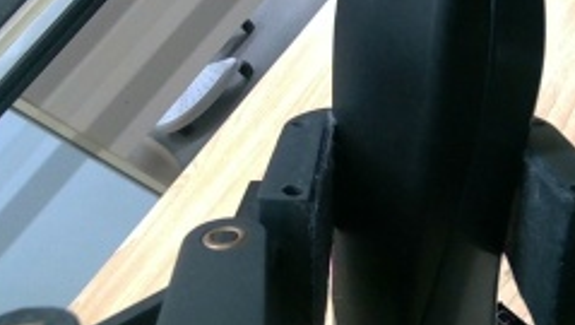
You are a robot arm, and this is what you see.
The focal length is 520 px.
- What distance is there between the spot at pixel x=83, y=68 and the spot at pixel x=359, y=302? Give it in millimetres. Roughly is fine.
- Measured in 3D, the distance from the spot at pixel x=83, y=68 to the spot at pixel x=359, y=302 is 1498 millimetres.
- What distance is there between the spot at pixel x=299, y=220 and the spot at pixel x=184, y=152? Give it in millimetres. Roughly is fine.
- Measured in 3D, the distance from the spot at pixel x=299, y=220 to the spot at pixel x=184, y=152 is 2026 millimetres.
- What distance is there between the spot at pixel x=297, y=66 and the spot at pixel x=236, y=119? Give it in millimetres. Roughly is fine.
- Measured in 3D, the distance from the spot at pixel x=297, y=66 to the spot at pixel x=236, y=119 is 85 millimetres.
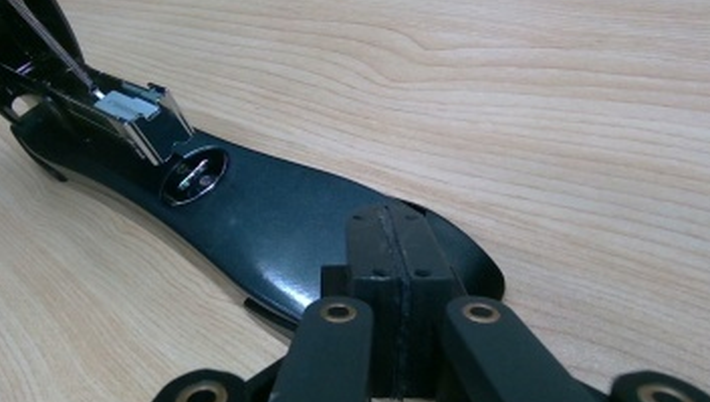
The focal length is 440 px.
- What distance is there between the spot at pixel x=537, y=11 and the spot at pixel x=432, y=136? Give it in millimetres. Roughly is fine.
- Measured in 3D, the distance from the spot at pixel x=537, y=11 to the spot at pixel x=432, y=136 is 89 millimetres.
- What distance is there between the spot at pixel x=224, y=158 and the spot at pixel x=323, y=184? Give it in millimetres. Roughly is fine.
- Measured in 3D, the distance from the spot at pixel x=224, y=158 to the spot at pixel x=323, y=184 is 42 millimetres.
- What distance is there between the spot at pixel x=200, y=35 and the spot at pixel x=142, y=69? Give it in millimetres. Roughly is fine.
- Measured in 3D, the distance from the spot at pixel x=200, y=35 to the spot at pixel x=142, y=69 is 41 millimetres.
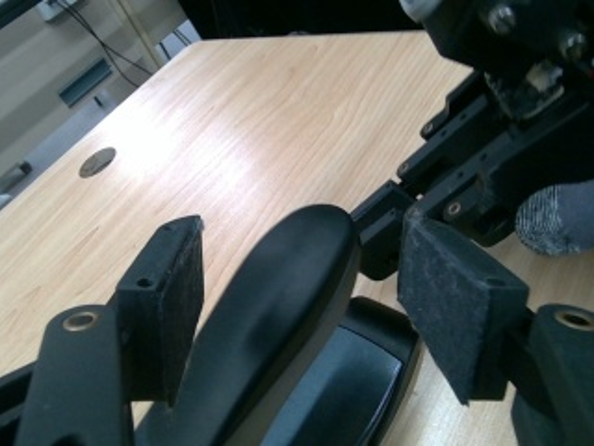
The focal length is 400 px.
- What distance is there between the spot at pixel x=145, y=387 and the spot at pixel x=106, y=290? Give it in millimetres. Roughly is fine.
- Measured in 3D, the distance from the spot at pixel x=145, y=387 to the spot at pixel x=106, y=290 is 260 millimetres.
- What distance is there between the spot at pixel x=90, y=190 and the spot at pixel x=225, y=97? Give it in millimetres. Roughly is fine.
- Measured in 3D, the distance from the spot at pixel x=90, y=190 to the spot at pixel x=225, y=97 is 178 millimetres.
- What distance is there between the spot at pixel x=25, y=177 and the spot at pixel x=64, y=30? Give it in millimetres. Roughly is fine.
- Measured in 3D, the distance from the spot at pixel x=25, y=177 to the spot at pixel x=64, y=30 is 905 millimetres.
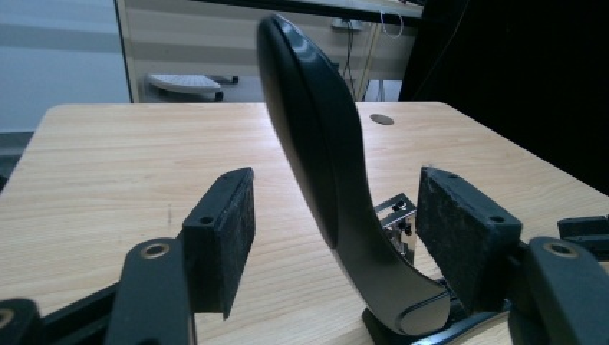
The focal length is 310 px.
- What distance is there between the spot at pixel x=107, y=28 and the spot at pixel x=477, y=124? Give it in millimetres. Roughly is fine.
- Measured in 3D, the distance from the spot at pixel x=107, y=28 to the spot at pixel x=477, y=124 is 1316 millimetres.
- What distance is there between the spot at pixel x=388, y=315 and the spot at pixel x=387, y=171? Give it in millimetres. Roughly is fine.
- Measured in 3D, the distance from the spot at pixel x=388, y=315 to the spot at pixel x=387, y=171 is 314 millimetres.
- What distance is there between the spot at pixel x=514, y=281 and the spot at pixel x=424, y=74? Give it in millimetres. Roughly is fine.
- Measured in 3D, the distance from the spot at pixel x=514, y=281 to the spot at pixel x=424, y=74 is 1648 millimetres.
